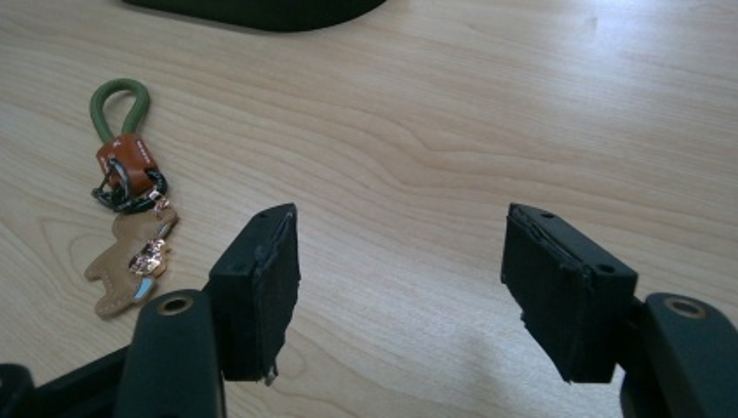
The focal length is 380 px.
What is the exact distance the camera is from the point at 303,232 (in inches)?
7.02

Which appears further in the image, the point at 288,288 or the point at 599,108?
the point at 599,108

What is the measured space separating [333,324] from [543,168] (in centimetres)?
12.1

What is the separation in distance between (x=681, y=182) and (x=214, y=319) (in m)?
0.197

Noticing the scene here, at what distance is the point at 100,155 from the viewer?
0.687 feet

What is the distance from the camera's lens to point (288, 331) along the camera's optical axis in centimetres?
15.4

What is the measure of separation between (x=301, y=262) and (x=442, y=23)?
188 mm

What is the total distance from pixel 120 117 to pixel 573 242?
27.2cm

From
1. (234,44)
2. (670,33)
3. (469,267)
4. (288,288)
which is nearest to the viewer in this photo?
(288,288)

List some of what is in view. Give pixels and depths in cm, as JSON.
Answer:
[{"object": "keychain", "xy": [129, 204], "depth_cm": 19.1}]

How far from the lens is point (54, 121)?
0.253 metres

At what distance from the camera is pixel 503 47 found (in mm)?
231

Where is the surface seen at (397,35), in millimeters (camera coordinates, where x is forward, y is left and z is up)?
(252, -20, 115)

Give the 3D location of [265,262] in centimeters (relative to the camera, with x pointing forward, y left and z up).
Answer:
(7.3, 2.0, -1.0)

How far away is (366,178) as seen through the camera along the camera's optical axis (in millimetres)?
191

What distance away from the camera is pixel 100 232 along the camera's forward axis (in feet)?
0.639

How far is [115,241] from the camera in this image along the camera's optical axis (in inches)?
7.54

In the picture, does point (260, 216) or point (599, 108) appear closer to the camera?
point (260, 216)
